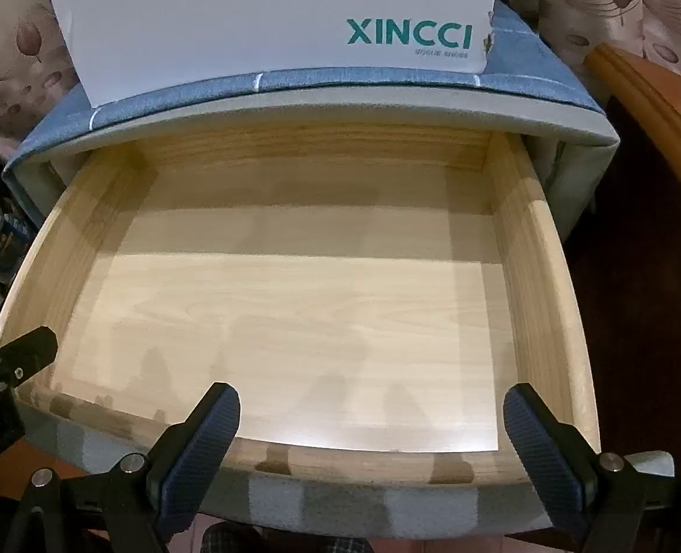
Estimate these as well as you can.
From the viewpoint of this photo, the white box seen at (280, 1) is 157 mm away.
Relative to the camera, the point at (181, 479) sits at a depth of 69 mm.
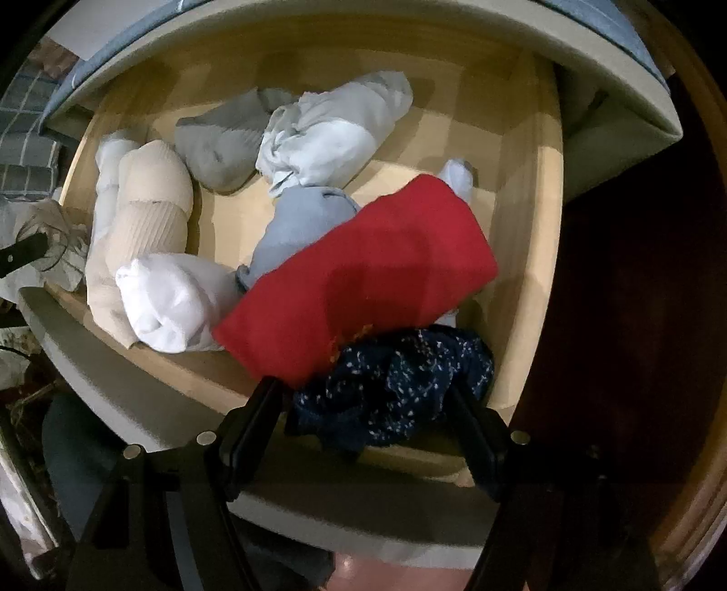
From the viewpoint of this photo, the red roll seen at (363, 277) is 111 mm away.
Relative to the camera, the navy speckled underwear seen at (399, 381) sits at a depth of 99 mm.
